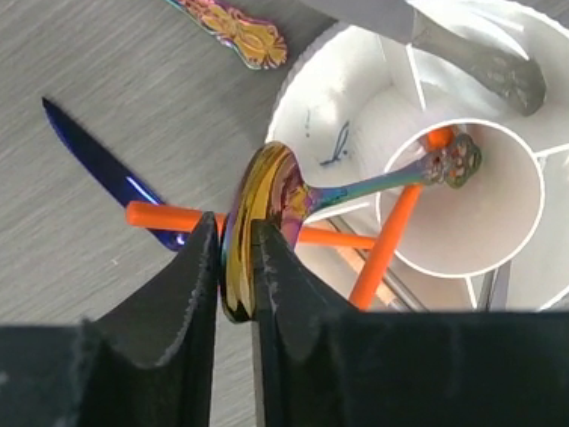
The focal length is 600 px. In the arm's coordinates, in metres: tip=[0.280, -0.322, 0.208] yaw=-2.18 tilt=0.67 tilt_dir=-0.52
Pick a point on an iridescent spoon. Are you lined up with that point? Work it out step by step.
Iridescent spoon: pixel (273, 205)
Where the gripper would land if it went straight down: (264, 116)
Error right in the image ≈ 0.009 m
Error up in the image ≈ 0.005 m (as if seen from straight overhead; perspective puts the point's pixel below the landing spot)
Image right, in the arm's axes = (cos(yaw), sin(yaw)) = (cos(-2.18), sin(-2.18)) = (-0.572, -0.820)
Image up, in the arm's axes = (-sin(yaw), cos(yaw)) = (0.820, -0.572)
Move = error right · image right + error up · image up = 0.009 · (-0.572, -0.820) + 0.005 · (0.820, -0.572) = (-0.001, -0.010) m
New position = tip + move = (0.280, -0.322) + (-0.001, -0.010) = (0.279, -0.332) m
Length of the move = √((-0.001)² + (-0.010)²) = 0.010 m
Lined up (within 0.02 m)? 0.010 < 0.02, so yes
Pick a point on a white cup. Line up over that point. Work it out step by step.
White cup: pixel (568, 85)
Where the gripper would land if it went straight down: (264, 116)
Error right in the image ≈ 0.131 m
Error up in the image ≈ 0.027 m
Image right, in the arm's axes = (cos(yaw), sin(yaw)) = (cos(-2.18), sin(-2.18)) = (-0.572, -0.820)
Image up, in the arm's axes = (-sin(yaw), cos(yaw)) = (0.820, -0.572)
Move = error right · image right + error up · image up = 0.131 · (-0.572, -0.820) + 0.027 · (0.820, -0.572) = (-0.053, -0.123) m
New position = tip + move = (0.280, -0.322) + (-0.053, -0.123) = (0.227, -0.445) m
Length of the move = √((-0.053)² + (-0.123)²) = 0.134 m
Lined up before the move (within 0.02 m)? 0.134 ≥ 0.02, so no
